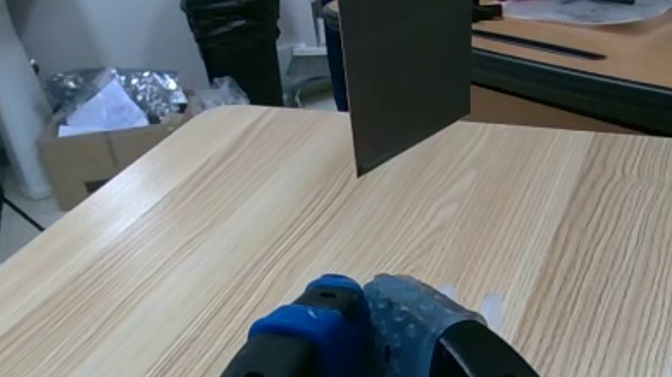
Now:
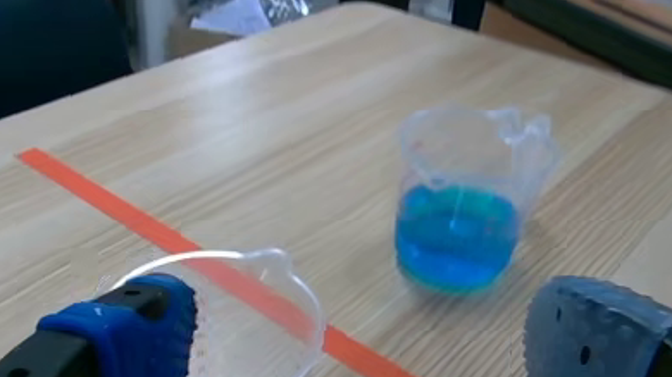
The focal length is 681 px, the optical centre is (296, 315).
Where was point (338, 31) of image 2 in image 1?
[196, 157]
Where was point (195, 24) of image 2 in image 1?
[63, 132]
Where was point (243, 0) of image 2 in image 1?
[106, 93]
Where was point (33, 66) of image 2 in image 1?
out of view
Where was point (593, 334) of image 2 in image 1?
on the gripper
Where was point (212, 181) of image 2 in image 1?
out of view
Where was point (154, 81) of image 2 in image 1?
out of view
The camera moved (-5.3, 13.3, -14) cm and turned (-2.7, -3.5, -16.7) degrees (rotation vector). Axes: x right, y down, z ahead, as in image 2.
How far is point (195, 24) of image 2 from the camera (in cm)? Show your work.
Same point in image 1: (63, 132)
Lens distortion: small
With the camera's turn undone = (63, 132) rotated by (2.7, 3.5, 16.7) degrees = (171, 47)
Disparity in x = 171 - 195 = -24 px
Pixels from centre = 171 - 296 = -125 px
Depth = (focal length * move right - pixels from centre * move ahead) / disparity = (681 * (-5.3) - (-125) * (-14)) / (-24) = (-3609.3 - 1750) / (-24) = -5359.3 / (-24) = 223.3 cm
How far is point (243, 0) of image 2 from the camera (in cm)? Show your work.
Same point in image 1: (106, 93)
Lens distortion: small
With the camera's turn undone = (106, 93) rotated by (2.7, 3.5, 16.7) degrees = (223, 20)
Disparity in x = 223 - 243 = -20 px
Pixels from centre = 223 - 296 = -73 px
Depth = (focal length * move right - pixels from centre * move ahead) / disparity = (681 * (-5.3) - (-73) * (-14)) / (-20) = (-3609.3 - 1022) / (-20) = -4631.3 / (-20) = 231.6 cm
